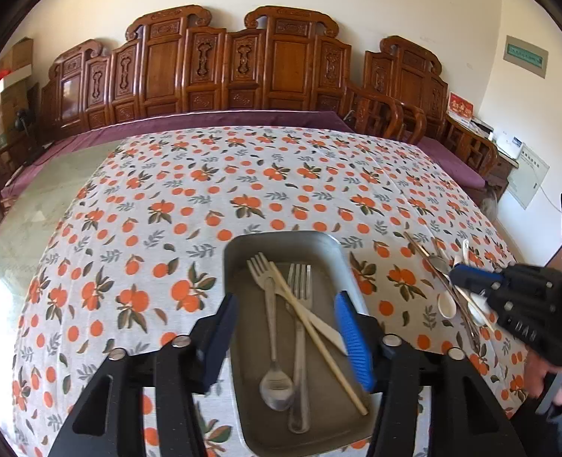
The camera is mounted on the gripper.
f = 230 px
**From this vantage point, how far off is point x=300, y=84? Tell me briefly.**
Estimated at 42.8 inches.

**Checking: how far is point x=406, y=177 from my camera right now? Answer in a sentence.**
It's about 19.7 inches away.

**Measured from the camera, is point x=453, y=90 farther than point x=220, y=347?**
yes

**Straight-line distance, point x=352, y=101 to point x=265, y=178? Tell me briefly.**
Roughly 38.3 inches in a straight line.

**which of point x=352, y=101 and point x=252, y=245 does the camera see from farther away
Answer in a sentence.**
That would be point x=352, y=101.

